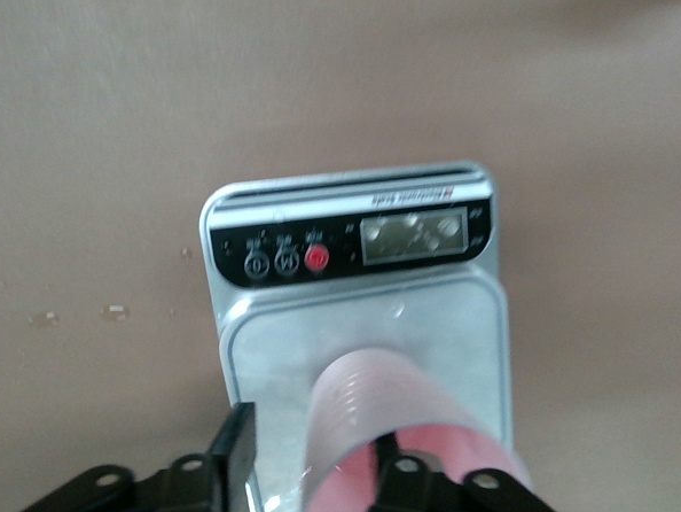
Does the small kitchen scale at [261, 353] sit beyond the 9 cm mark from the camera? yes
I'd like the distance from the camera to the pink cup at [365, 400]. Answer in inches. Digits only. 6.5
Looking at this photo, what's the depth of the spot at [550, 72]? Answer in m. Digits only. 0.235
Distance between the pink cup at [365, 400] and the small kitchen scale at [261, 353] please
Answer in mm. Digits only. 71
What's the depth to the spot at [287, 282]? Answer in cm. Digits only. 21.5
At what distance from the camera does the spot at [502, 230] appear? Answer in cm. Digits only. 25.2
